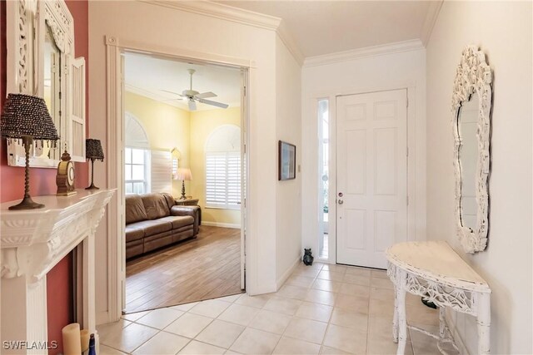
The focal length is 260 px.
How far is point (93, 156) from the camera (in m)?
1.930
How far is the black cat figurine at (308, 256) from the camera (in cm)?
369.9
